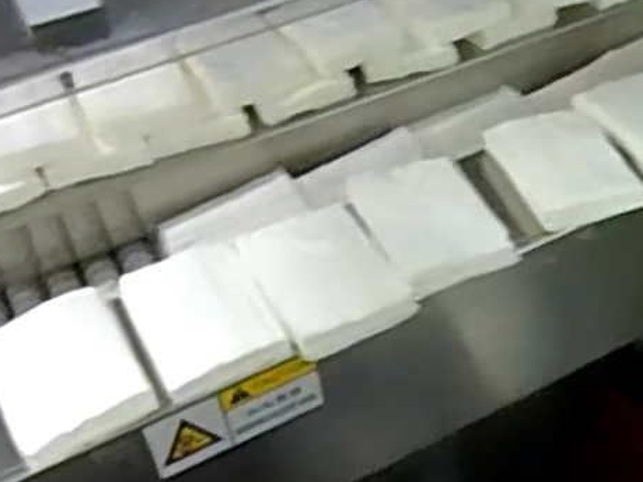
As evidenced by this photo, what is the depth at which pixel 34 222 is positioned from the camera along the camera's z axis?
2.426ft

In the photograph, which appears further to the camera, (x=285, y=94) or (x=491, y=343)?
(x=491, y=343)

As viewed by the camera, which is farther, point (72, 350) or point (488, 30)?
point (488, 30)

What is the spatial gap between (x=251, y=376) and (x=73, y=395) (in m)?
0.096

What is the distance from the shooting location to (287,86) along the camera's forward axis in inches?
28.71

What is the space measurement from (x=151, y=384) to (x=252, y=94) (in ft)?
0.894

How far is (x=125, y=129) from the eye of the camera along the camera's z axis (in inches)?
27.43

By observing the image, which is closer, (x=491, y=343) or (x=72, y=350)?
(x=72, y=350)

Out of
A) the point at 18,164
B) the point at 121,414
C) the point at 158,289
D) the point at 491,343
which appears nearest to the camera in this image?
the point at 121,414

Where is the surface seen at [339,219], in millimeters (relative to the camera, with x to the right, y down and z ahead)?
(12, -14, 617)

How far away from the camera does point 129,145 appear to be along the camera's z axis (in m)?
0.699

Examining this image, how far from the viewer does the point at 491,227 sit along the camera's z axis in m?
0.592

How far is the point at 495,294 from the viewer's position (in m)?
1.618

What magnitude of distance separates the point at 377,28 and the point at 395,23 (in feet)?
0.055

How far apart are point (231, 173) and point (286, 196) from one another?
0.176ft

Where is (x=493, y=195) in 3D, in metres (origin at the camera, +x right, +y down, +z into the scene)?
(0.117, -0.031, 0.658)

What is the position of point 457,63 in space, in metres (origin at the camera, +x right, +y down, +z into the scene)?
(0.106, -0.138, 0.753)

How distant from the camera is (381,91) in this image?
744 millimetres

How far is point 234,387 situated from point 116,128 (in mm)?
231

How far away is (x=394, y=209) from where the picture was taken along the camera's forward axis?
0.621m

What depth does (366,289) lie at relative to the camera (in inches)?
22.26

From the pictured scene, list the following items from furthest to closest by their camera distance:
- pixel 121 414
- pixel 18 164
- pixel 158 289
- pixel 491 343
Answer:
pixel 491 343 → pixel 18 164 → pixel 158 289 → pixel 121 414

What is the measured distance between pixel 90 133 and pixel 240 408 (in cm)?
24.3
